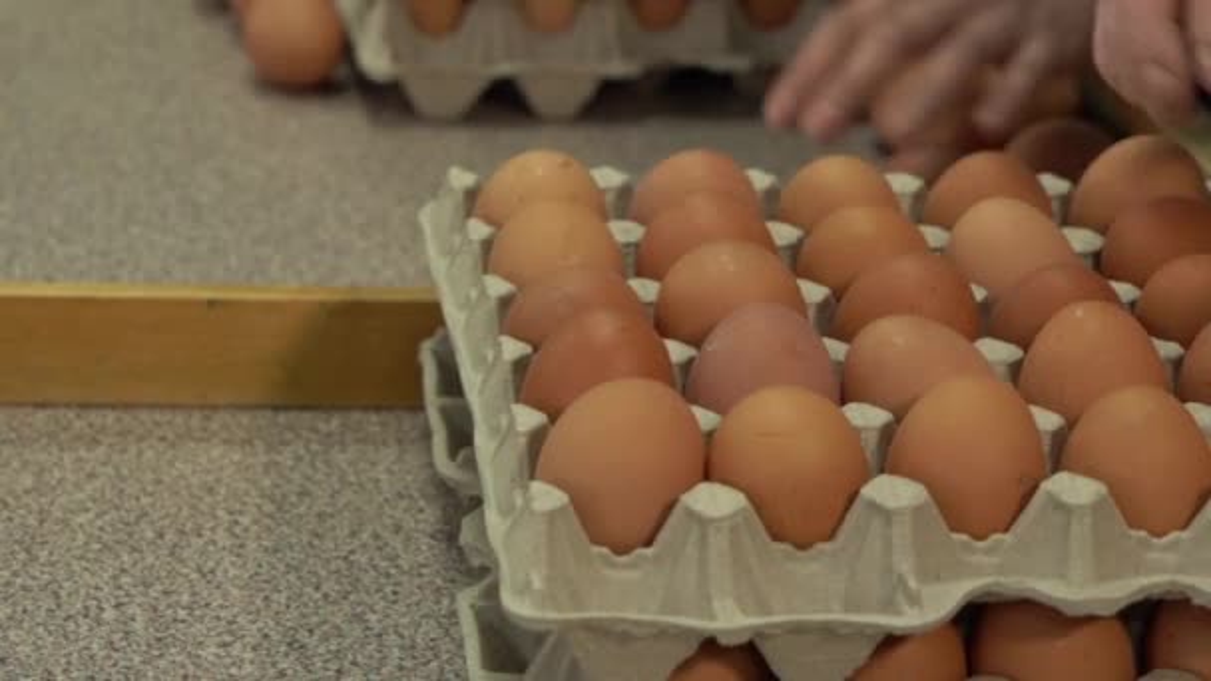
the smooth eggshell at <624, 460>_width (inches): 1.9
